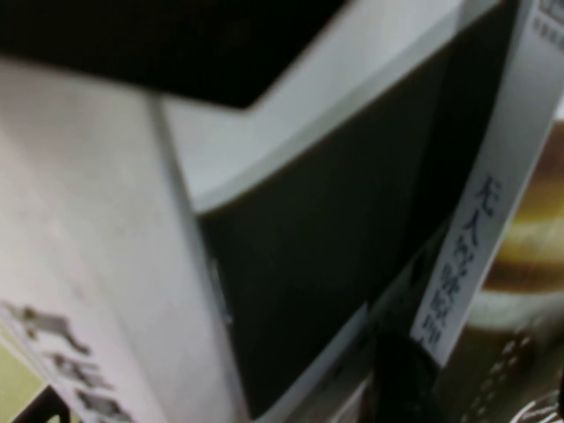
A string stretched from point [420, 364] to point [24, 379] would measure 27.5 centimetres.
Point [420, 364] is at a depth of 9.5 centimetres.
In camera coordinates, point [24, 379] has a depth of 30.3 centimetres.
